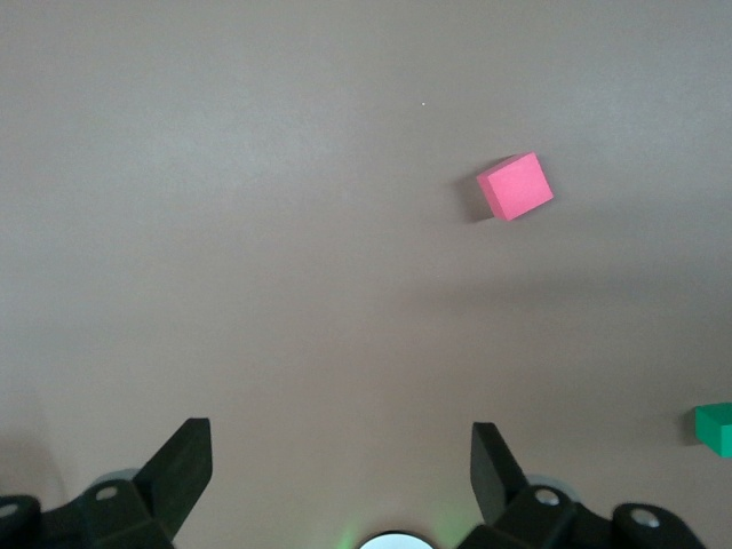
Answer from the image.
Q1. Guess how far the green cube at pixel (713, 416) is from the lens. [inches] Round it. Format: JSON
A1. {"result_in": 24}

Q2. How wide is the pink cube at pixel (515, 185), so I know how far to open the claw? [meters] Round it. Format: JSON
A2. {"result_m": 0.07}

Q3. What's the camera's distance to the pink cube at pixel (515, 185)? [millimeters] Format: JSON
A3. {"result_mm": 512}

